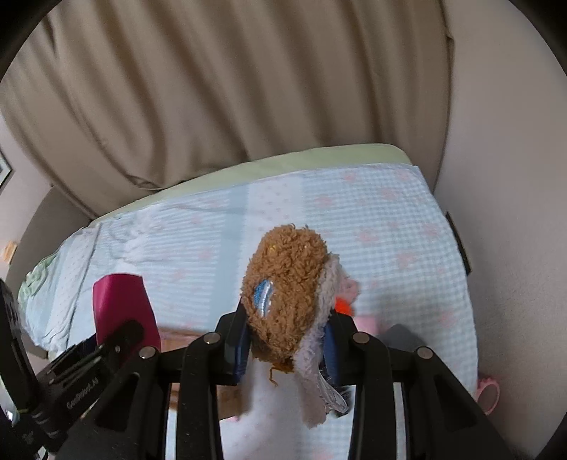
Quick one: the point at (342, 143) nearer the lens than the point at (251, 96)?
(A) No
(B) Yes
Answer:
A
does the point at (245, 173) sit closer to the lens than the point at (163, 275) does
(A) Yes
(B) No
Answer:
B
The point at (460, 202): less than 1000 millimetres from camera?
(A) Yes
(B) No
Answer:
A
Quick one: depth of the point at (433, 140)?
(A) 3534 millimetres
(B) 584 millimetres
(C) 1939 millimetres
(D) 1064 millimetres
Answer:
B
